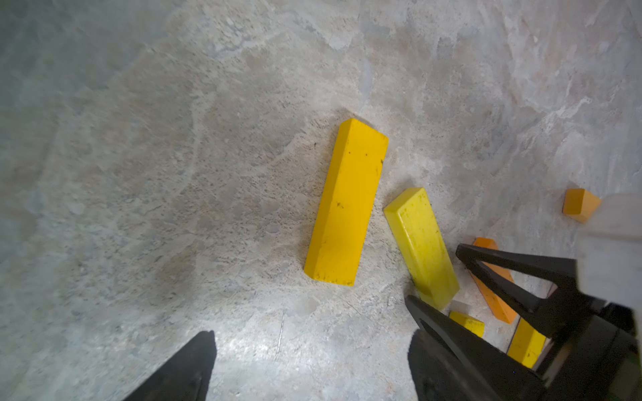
Query: the orange block at 576,206 or the yellow block at 362,145 closer to fingers
Result: It's the yellow block that's closer.
Query: What's the sideways correction so the jaws line up with the yellow bar at 478,323?
Result: Estimate: 14.1 centimetres to the right.
Query: In gripper-forward terms, how far away is the yellow bar at 478,323 from the tips?
Result: 6.6 centimetres.
